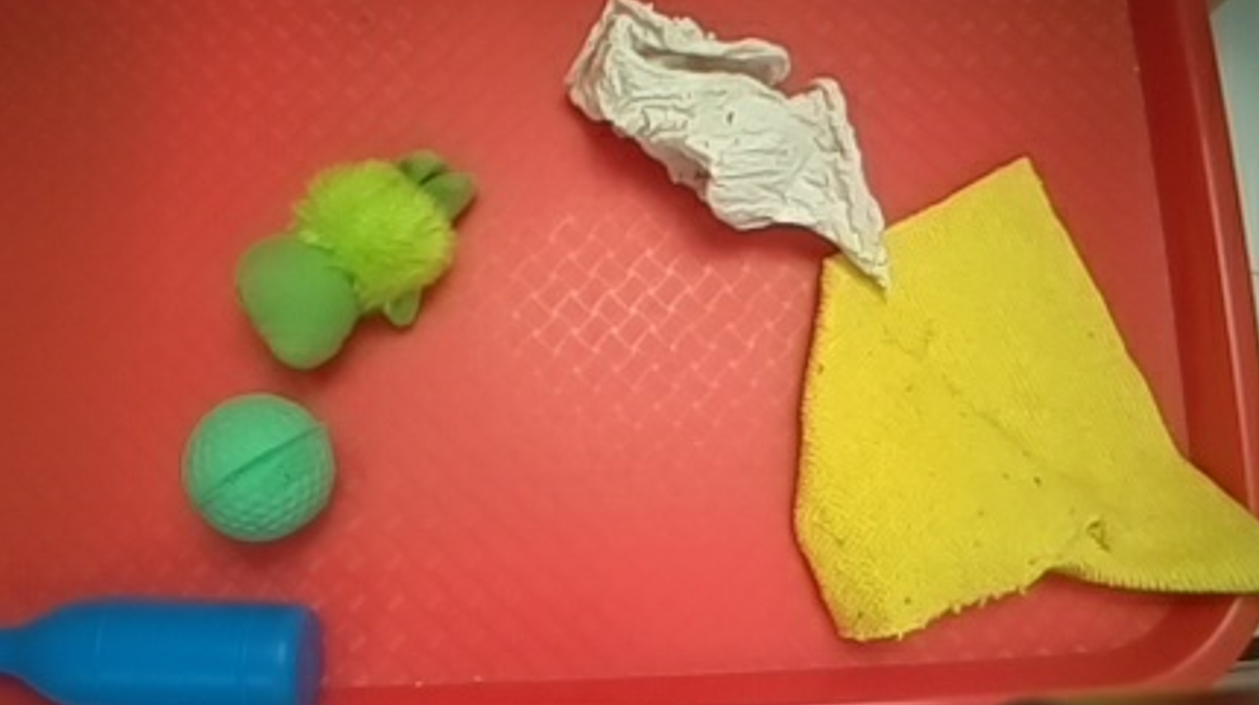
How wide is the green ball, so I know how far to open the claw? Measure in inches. About 1.5 inches.
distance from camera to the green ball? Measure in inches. Maybe 9.8 inches.
